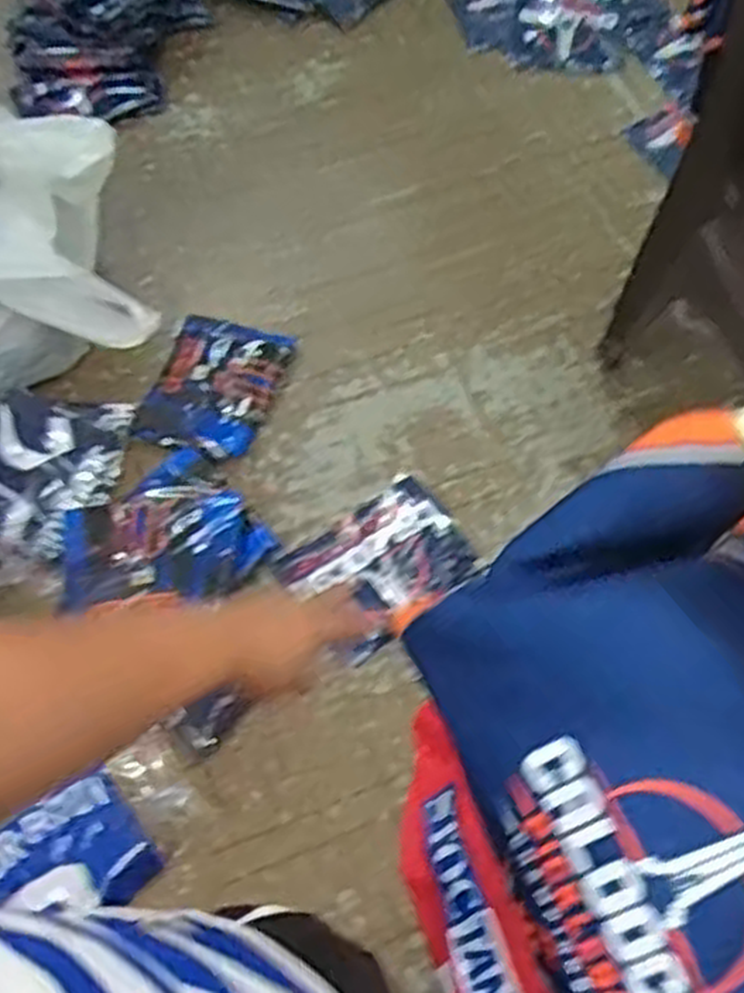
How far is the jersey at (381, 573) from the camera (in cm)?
139.9
